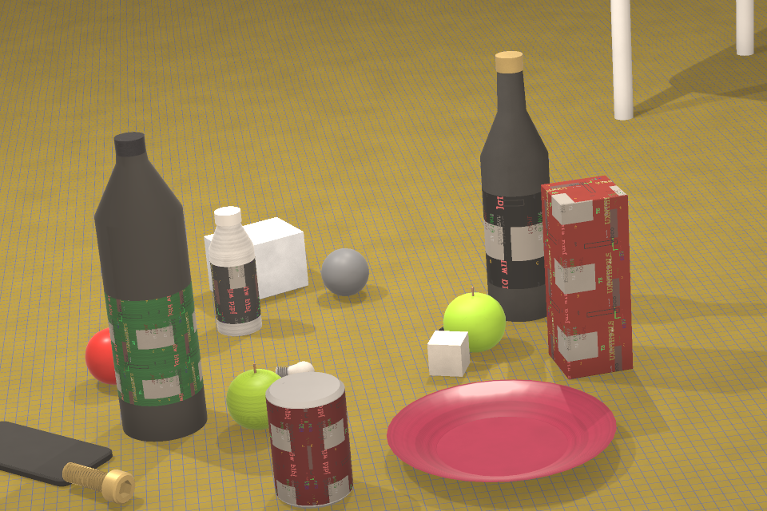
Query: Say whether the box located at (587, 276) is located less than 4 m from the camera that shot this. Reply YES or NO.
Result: YES
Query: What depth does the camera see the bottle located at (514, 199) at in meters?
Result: ~2.12 m
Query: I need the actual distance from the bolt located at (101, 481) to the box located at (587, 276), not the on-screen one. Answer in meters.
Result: ~0.54 m
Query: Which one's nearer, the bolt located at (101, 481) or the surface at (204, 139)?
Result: the bolt located at (101, 481)
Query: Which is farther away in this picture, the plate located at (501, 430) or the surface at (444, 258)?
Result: the surface at (444, 258)
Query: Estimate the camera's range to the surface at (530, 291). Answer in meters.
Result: ~2.16 m
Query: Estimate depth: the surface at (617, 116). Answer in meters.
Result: ~2.86 m
